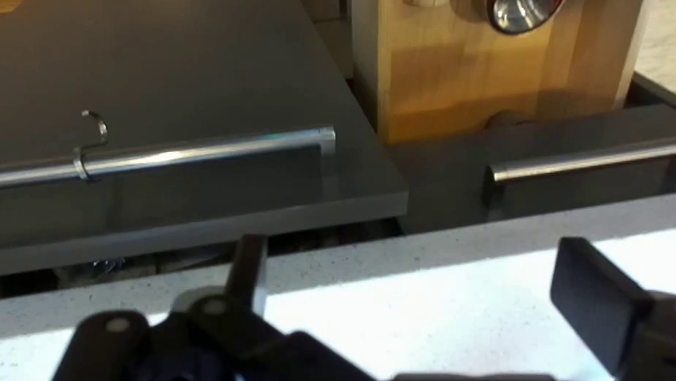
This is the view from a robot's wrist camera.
* **range to the spot at pixel (539,211):** 0.389 meters.
* **the spot at pixel (626,150) depth estimate:** 0.425 meters.
* **more distant: the spot at pixel (28,217) or the spot at pixel (316,349):** The spot at pixel (28,217).
